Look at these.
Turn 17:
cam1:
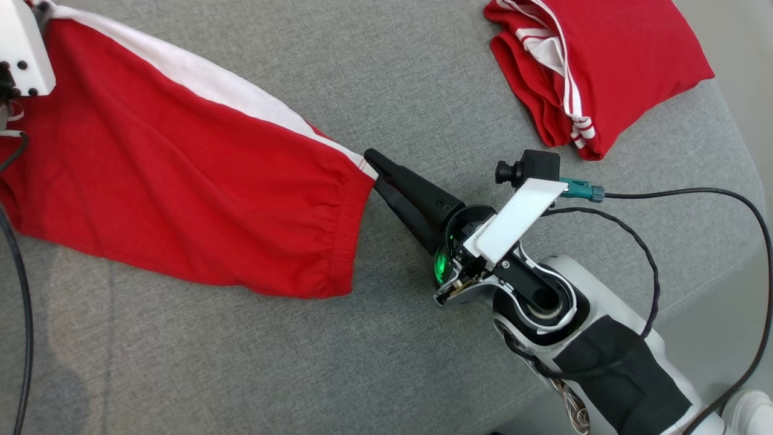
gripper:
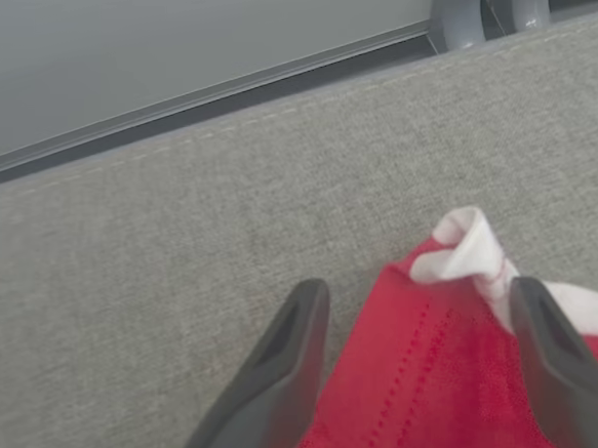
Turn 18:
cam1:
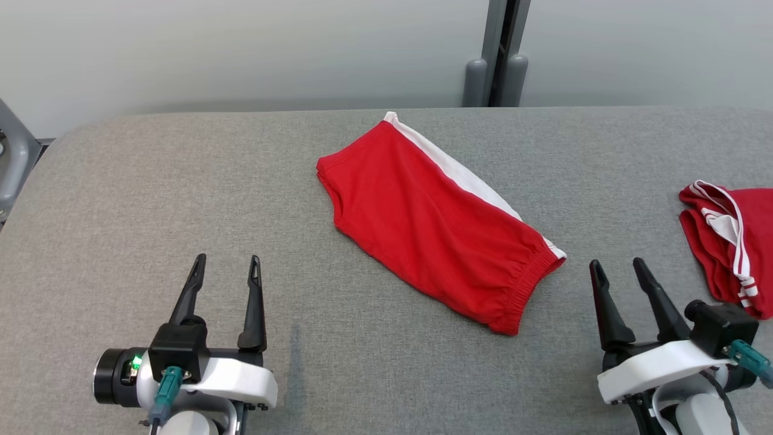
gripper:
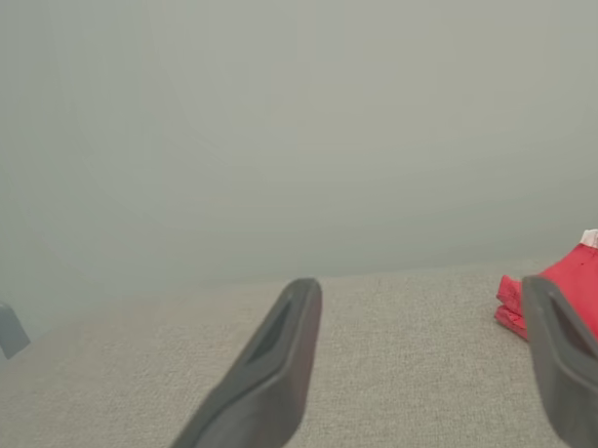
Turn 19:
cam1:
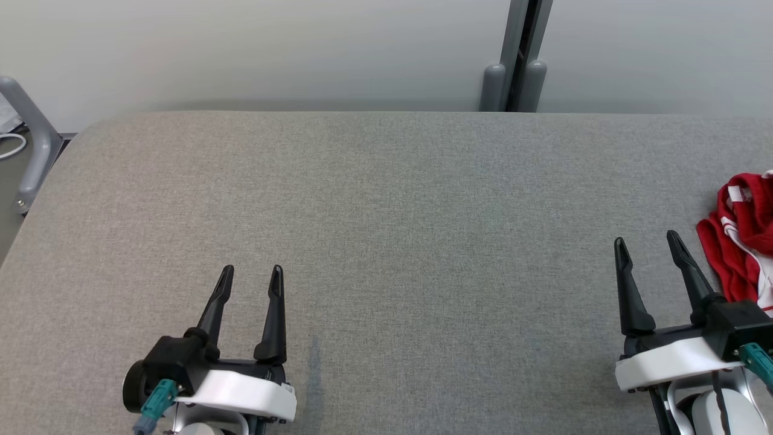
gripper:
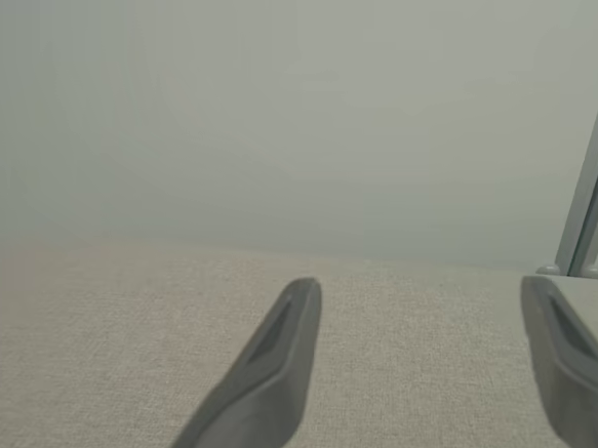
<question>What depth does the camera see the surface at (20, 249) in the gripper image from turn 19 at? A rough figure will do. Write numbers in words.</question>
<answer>four hundred sixty-five millimetres</answer>
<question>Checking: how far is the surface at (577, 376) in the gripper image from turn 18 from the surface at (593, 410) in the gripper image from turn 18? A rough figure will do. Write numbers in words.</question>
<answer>five millimetres</answer>
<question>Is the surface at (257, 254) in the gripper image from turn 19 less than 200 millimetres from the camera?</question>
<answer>no</answer>
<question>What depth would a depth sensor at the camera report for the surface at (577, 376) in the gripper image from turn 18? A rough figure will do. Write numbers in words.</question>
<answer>sixty-seven millimetres</answer>
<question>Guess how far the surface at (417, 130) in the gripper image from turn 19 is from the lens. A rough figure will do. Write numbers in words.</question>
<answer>six hundred forty-four millimetres</answer>
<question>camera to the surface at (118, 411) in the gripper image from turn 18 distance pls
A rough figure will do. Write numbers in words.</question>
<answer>three hundred thirty-eight millimetres</answer>
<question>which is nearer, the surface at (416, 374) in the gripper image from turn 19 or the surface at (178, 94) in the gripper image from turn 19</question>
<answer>the surface at (416, 374) in the gripper image from turn 19</answer>
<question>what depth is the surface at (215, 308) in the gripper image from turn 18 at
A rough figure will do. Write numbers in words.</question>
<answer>four hundred forty-two millimetres</answer>
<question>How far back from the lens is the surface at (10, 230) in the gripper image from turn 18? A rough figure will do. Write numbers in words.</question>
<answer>seven hundred seventy-eight millimetres</answer>
